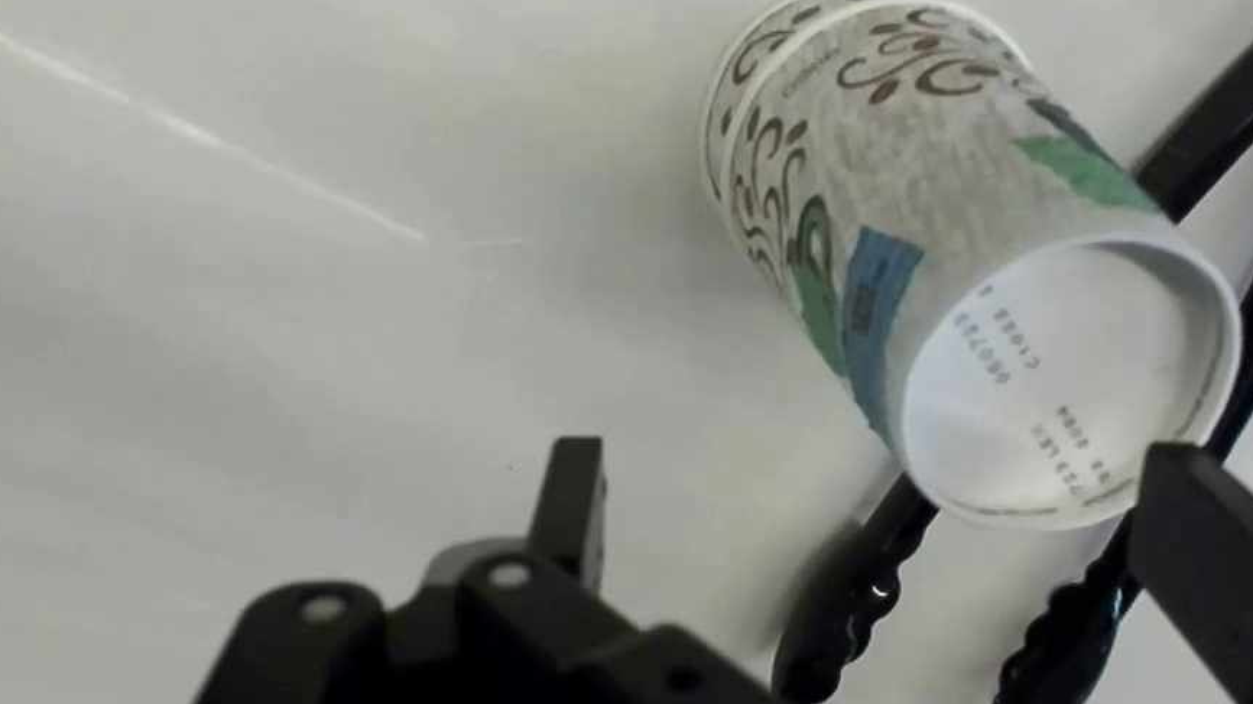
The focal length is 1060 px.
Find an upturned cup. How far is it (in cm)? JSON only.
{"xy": [979, 219], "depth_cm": 18.1}
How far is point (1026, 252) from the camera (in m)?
0.171
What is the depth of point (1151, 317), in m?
0.184
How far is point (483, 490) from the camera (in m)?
0.354
